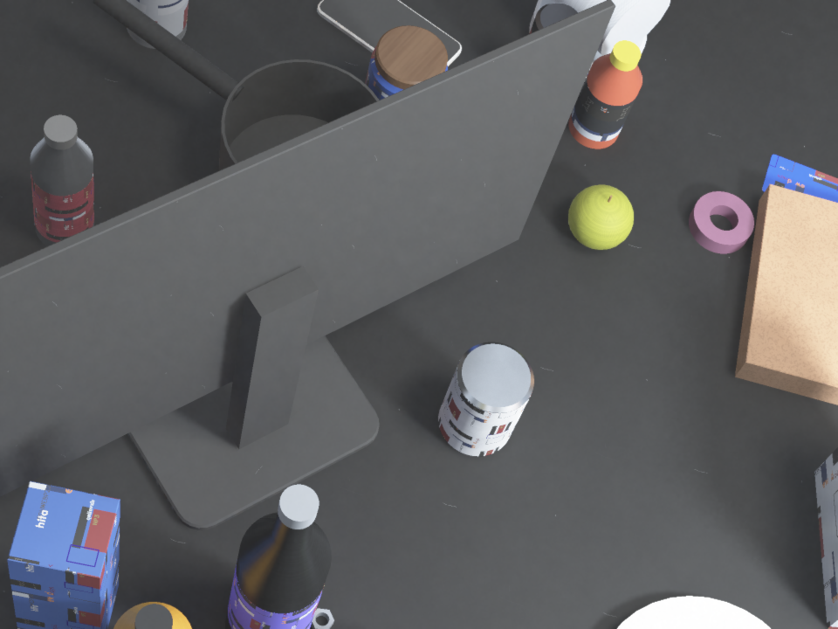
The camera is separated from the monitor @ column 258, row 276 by 1.4 metres.
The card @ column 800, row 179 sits 1.9 metres from the camera.
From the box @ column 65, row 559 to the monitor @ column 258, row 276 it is 0.3 metres.
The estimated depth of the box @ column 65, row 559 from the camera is 1.3 metres.
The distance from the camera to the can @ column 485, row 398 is 1.6 metres.
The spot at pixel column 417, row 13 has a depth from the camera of 1.9 metres.
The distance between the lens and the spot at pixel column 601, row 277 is 1.8 metres.
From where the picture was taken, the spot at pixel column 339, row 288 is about 1.5 metres away.
